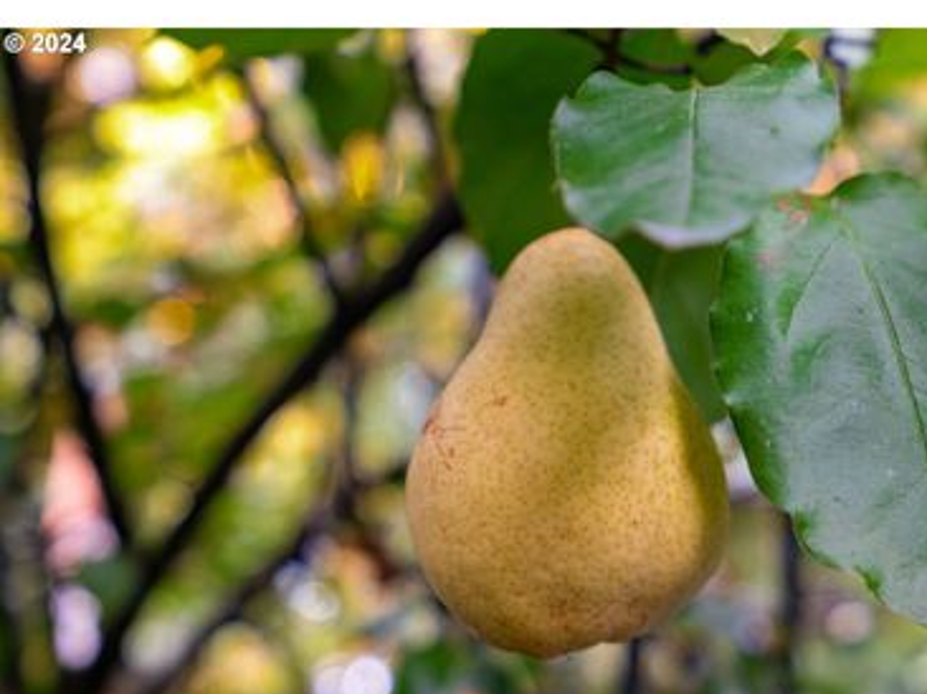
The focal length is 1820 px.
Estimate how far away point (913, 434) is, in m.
0.40
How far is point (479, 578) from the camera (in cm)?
42.0
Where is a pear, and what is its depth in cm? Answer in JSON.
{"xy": [568, 462], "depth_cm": 42.0}
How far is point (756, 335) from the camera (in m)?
0.40
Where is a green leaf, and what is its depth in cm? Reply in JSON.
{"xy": [915, 403], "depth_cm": 40.1}
